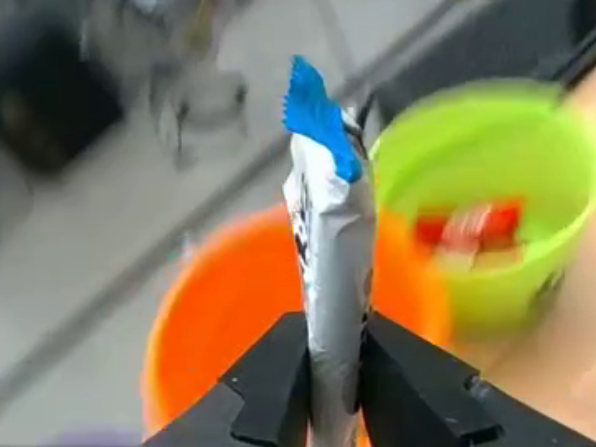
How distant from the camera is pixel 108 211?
6.724 feet

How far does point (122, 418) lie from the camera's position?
56.44 inches

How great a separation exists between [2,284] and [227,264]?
1967 millimetres

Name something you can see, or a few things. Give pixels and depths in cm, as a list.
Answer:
- blue-and-white candy (327, 246): 7.8 cm

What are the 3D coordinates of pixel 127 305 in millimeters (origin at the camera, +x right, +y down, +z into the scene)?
(-551, 268, 1702)

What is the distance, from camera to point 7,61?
2018mm

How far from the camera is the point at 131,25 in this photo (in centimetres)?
278.4

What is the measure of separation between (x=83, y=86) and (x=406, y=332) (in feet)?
7.854

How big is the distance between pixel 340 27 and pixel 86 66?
1.087 metres

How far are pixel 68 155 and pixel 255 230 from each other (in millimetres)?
2203

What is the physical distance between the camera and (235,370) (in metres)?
0.076

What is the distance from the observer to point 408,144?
395 mm

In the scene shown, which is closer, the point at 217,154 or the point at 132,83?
the point at 217,154

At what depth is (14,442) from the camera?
1492 mm

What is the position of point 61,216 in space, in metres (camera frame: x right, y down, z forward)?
(-0.951, -0.026, 2.119)

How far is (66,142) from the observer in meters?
2.265

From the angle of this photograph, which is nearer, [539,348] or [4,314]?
[539,348]

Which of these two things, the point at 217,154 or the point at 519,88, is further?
the point at 217,154
